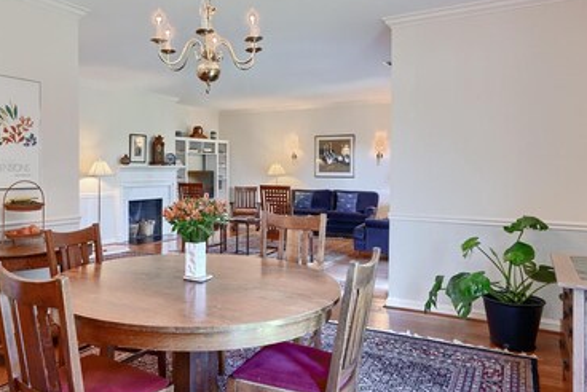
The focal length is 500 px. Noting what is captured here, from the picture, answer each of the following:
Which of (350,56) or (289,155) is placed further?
(289,155)

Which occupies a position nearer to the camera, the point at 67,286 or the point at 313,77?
the point at 67,286

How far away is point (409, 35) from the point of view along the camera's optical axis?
14.7 ft

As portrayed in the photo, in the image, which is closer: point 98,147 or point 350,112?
point 98,147

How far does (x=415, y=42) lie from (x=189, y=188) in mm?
5369

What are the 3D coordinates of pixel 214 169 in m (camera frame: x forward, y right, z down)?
(10.32, -1.67, -0.56)

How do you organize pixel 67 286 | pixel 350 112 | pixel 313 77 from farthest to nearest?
pixel 350 112, pixel 313 77, pixel 67 286

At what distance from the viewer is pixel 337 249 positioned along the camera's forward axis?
7881 millimetres

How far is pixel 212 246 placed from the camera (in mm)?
7780

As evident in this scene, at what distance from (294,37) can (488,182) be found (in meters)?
2.20

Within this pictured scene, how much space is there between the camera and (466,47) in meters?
4.30

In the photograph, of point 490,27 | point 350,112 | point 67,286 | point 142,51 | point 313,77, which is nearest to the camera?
point 67,286

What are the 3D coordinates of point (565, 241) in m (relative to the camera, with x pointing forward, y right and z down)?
(4.19, 1.99, 0.32)

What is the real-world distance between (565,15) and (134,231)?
6382 mm

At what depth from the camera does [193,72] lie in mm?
6633

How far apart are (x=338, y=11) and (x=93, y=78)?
4.13 metres

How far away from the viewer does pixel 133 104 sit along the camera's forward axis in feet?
26.1

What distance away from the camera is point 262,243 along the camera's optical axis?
3217mm

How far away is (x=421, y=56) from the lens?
4444 mm

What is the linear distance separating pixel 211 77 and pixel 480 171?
2593mm

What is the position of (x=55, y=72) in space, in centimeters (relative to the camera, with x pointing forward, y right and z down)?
(365, -188, -98)

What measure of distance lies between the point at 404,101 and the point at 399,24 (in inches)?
26.2

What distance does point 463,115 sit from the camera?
4359mm
